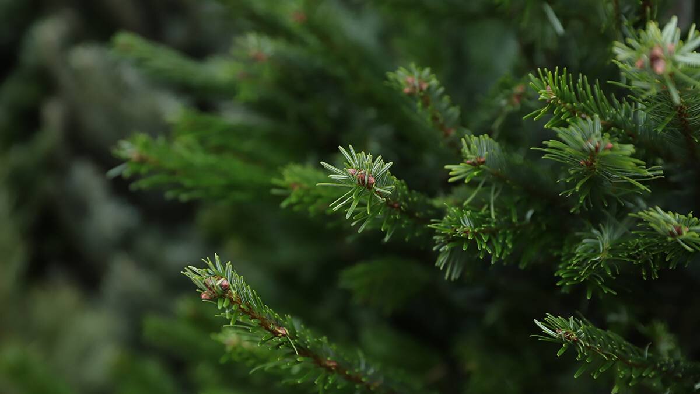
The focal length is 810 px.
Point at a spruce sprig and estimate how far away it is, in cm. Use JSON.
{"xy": [597, 163], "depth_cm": 32.0}
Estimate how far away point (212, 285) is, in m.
0.322
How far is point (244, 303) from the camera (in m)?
0.331
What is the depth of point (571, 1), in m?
0.425
